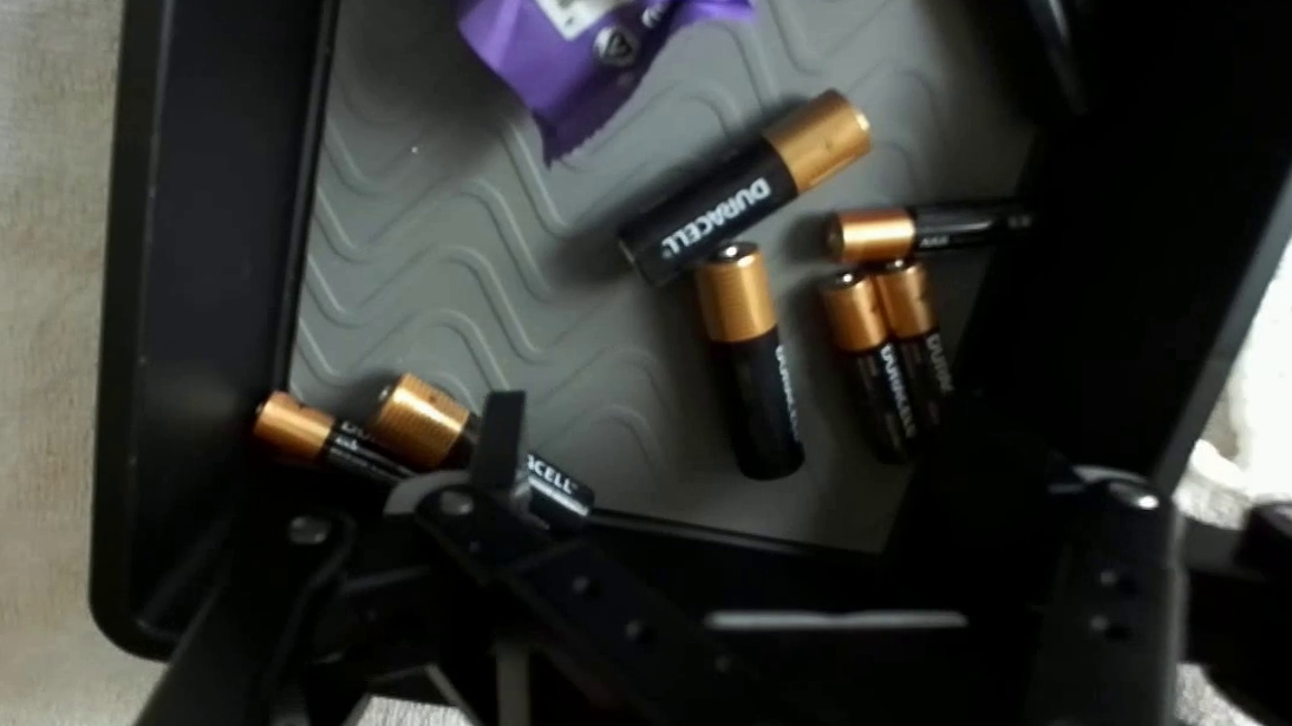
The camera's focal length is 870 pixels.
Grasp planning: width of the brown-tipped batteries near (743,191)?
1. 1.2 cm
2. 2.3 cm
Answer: 1
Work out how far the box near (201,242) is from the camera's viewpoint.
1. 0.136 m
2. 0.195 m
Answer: 1
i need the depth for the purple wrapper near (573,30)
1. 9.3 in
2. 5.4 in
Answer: 2
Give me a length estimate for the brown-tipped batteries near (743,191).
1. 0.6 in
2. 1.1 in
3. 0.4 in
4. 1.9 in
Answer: 4
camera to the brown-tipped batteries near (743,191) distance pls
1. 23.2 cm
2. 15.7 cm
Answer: 2
